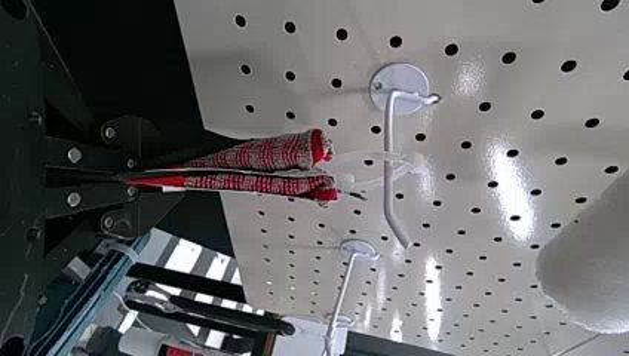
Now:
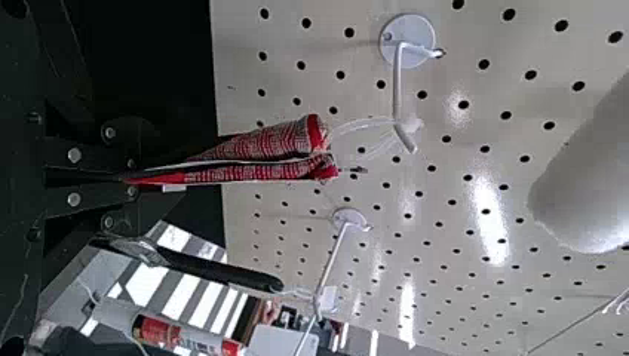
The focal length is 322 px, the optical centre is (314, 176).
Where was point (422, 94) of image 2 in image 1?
[420, 136]
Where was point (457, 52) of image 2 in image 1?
[455, 96]
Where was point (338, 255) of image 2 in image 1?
[351, 279]
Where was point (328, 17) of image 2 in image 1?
[313, 70]
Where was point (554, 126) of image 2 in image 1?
[566, 162]
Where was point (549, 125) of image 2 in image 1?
[561, 160]
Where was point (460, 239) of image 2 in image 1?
[473, 263]
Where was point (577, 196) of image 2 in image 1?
[589, 285]
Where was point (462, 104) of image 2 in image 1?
[464, 144]
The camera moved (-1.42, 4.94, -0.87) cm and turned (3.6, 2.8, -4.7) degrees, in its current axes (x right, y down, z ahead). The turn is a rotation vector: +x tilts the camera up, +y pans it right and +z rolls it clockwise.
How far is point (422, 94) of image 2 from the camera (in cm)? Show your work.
Same point in image 1: (420, 136)
Lens distortion: small
Without the rotation = (420, 136) rotated by (-3.6, -2.8, 4.7) degrees = (404, 165)
Disparity in y = 165 - 94 = 71 px
Pixels from centre = 165 - 176 = -11 px
Depth = (focal length * move down - pixels from centre * move ahead) / disparity = (322 * 4.94 - (-11) * (-0.87)) / 71 = (1590.68 - 9.57) / 71 = 1581.11 / 71 = 22.3 cm
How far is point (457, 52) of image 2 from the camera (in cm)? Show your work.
Same point in image 1: (455, 96)
Lens distortion: small
Without the rotation = (455, 96) rotated by (-3.6, -2.8, 4.7) degrees = (440, 129)
Disparity in y = 129 - 52 = 77 px
Pixels from centre = 129 - 176 = -47 px
Depth = (focal length * move down - pixels from centre * move ahead) / disparity = (322 * 4.94 - (-47) * (-0.87)) / 77 = (1590.68 - 40.89) / 77 = 1549.79 / 77 = 20.1 cm
